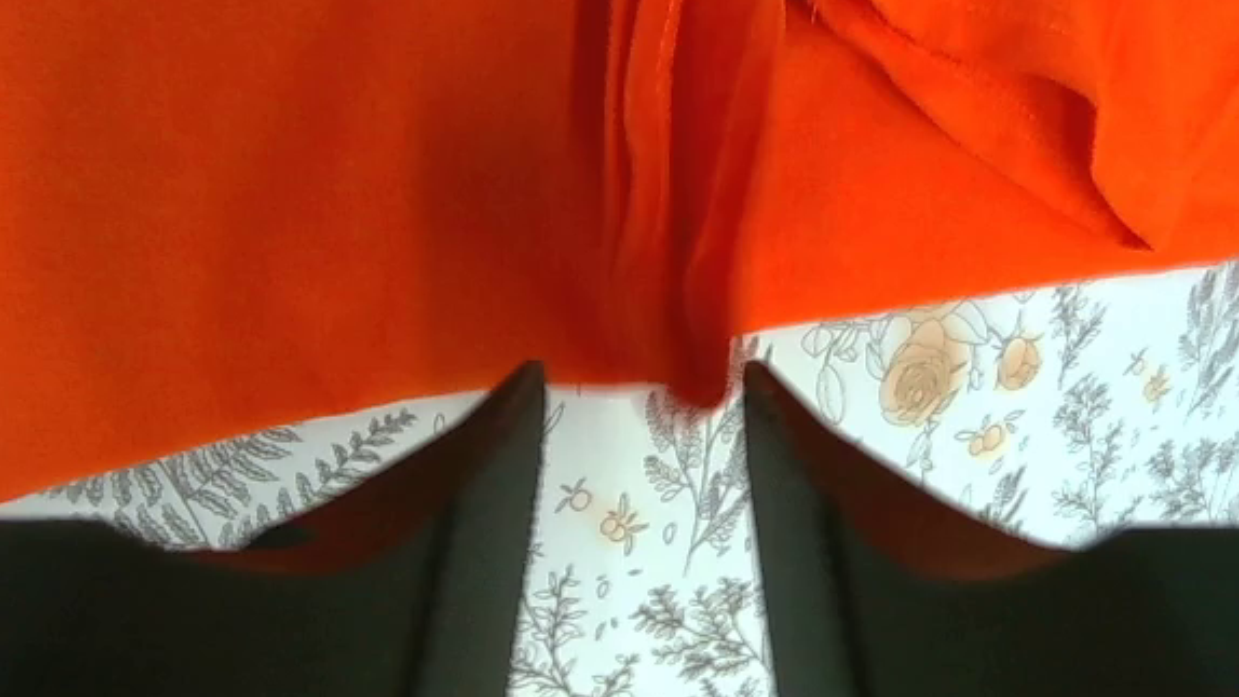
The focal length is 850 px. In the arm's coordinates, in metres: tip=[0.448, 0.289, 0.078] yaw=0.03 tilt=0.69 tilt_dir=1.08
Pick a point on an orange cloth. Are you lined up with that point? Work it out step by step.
Orange cloth: pixel (400, 67)
Going straight down, the gripper lands at: (565, 294)
Gap right in the picture ≈ -0.032 m
Gap up in the picture ≈ 0.050 m
Picture right, in the arm's axes = (cos(yaw), sin(yaw)) = (cos(0.03), sin(0.03)) = (1.000, 0.030)
Picture up, in the arm's axes = (-sin(yaw), cos(yaw)) = (-0.030, 1.000)
Move = gap right × picture right + gap up × picture up = -0.032 × (1.000, 0.030) + 0.050 × (-0.030, 1.000) = (-0.034, 0.049) m
Target = tip + move = (0.448, 0.289) + (-0.034, 0.049) = (0.414, 0.338) m
Length of the move = √((-0.034)² + 0.049²) = 0.060 m
Lined up (within 0.02 m)? 0.060 ≥ 0.02, so no
